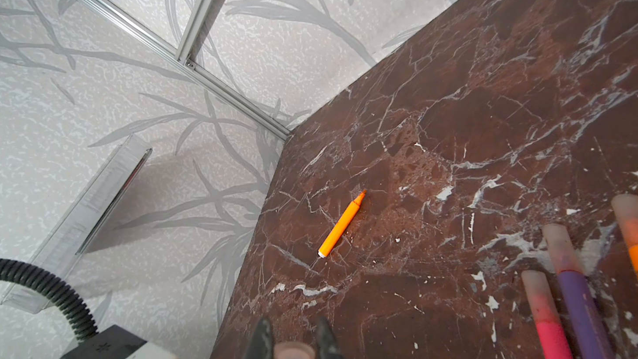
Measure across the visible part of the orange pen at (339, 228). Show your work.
True size ≈ 12.1 cm
Endpoints: (320, 257), (364, 191)
Size in pixels = √((364 − 320)² + (257 − 191)²) = 79 px
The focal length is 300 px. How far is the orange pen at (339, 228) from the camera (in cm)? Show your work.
Distance = focal length × true size / size in pixels = 300 × 12.1 / 79 = 45.9 cm
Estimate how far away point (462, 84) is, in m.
0.416
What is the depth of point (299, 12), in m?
0.680
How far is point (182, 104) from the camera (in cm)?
86.7
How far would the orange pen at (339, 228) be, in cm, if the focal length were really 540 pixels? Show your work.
Distance = focal length × true size / size in pixels = 540 × 12.1 / 79 = 82.7 cm
